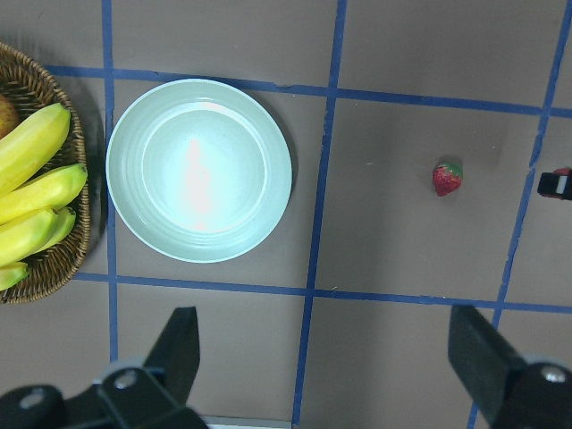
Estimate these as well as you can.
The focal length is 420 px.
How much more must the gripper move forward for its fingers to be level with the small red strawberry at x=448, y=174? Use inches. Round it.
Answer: Roughly 12 in.
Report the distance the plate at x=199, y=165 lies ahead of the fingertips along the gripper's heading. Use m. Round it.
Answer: About 0.31 m.
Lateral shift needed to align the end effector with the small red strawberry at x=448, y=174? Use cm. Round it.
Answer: That's 15 cm right.
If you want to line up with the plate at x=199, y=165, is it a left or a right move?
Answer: Left, judging by the image.
